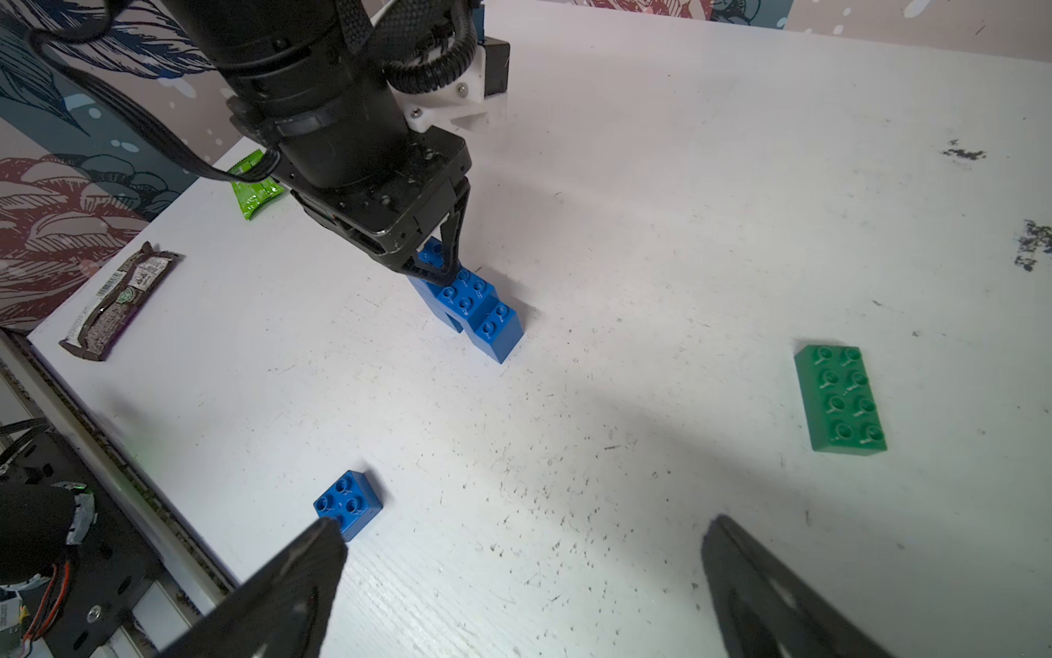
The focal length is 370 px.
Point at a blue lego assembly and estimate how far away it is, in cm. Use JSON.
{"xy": [348, 503], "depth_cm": 25.6}
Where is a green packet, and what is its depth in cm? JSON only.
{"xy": [253, 193], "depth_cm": 43.9}
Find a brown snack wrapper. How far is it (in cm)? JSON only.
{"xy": [104, 318], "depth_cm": 38.1}
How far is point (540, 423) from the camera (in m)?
0.279
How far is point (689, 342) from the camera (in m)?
0.288
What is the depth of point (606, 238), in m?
0.343
